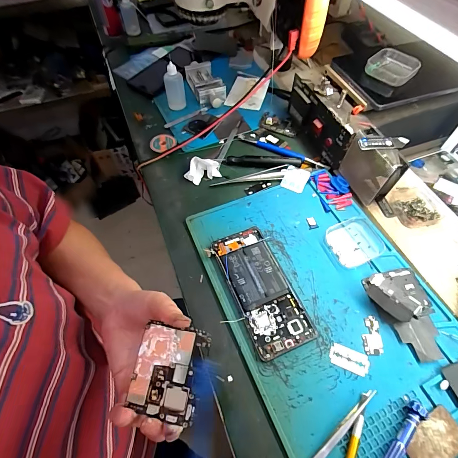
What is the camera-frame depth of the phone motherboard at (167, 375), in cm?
21.7
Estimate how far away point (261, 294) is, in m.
0.353
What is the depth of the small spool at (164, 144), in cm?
49.8
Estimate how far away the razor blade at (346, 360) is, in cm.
31.7
